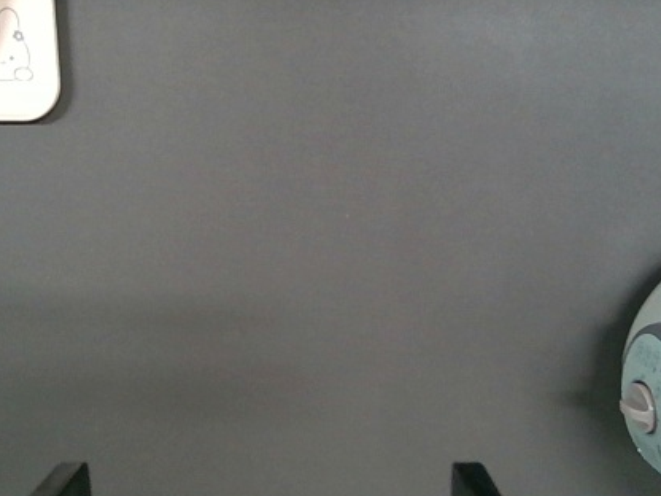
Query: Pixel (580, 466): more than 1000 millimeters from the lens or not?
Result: nope
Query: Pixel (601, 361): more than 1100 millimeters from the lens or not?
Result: nope
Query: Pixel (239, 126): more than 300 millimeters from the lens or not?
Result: yep
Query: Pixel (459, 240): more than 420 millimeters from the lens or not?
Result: yep
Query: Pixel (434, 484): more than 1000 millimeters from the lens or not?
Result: nope
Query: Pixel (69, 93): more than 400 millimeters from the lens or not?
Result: yep
